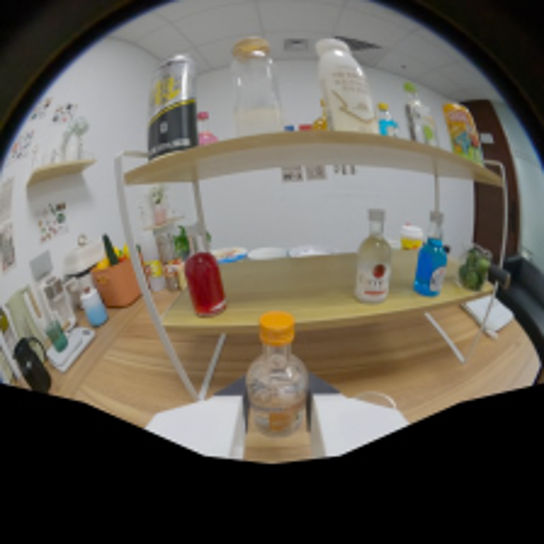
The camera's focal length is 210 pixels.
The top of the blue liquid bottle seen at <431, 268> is 25 cm above the table.
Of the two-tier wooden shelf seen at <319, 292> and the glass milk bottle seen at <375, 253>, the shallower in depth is the glass milk bottle.
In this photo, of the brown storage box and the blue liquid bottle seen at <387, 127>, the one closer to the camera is the blue liquid bottle.
